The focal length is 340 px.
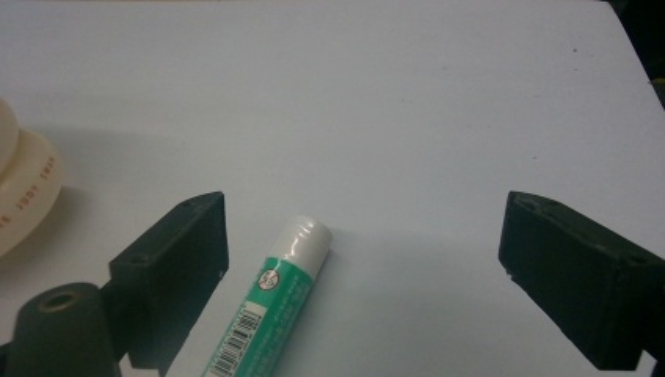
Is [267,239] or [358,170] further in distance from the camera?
[358,170]

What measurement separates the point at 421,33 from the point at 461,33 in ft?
0.113

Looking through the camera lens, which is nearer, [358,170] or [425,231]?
[425,231]

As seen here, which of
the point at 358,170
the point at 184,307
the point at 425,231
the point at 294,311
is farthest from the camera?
the point at 358,170

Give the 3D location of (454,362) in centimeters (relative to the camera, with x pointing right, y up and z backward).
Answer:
(5.2, -7.4, -14.3)

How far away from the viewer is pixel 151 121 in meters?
0.268

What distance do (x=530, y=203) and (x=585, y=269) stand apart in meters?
0.022

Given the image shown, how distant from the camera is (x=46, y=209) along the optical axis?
0.189 meters

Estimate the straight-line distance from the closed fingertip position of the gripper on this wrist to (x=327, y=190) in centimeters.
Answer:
9.5

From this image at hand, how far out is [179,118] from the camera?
0.267 metres

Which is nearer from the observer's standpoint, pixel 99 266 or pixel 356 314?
pixel 356 314

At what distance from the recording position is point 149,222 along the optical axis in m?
0.207

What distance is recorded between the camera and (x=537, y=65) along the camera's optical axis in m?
0.257

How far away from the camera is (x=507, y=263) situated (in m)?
0.097

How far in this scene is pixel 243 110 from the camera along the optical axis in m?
0.263

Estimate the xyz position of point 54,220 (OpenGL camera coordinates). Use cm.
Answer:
(-17.7, -2.1, -21.5)

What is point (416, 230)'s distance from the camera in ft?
0.601

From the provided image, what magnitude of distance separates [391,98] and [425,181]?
0.081 m

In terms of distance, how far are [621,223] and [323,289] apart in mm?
155

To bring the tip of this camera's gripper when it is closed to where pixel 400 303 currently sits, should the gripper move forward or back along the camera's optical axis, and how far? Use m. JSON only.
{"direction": "forward", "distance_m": 0.048}

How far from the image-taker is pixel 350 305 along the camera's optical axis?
0.534ft

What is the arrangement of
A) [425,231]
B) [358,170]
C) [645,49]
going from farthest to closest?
[645,49] > [358,170] > [425,231]

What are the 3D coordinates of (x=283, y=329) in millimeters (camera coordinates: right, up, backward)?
(-21, -59, -143)

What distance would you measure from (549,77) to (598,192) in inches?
4.11

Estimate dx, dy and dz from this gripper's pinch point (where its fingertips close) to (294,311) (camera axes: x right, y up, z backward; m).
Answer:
(-0.025, -0.048, -0.037)

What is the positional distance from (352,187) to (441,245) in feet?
0.201

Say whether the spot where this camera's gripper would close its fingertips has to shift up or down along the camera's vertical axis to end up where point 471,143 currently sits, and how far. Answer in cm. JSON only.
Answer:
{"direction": "up", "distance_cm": 3.5}
